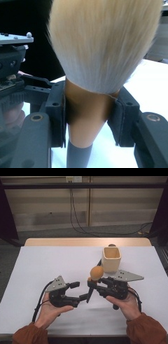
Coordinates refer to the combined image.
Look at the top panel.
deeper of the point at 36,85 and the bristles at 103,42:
point at 36,85
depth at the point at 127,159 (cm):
22.8
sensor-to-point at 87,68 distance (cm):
6.7
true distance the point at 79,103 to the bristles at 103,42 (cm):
3.8
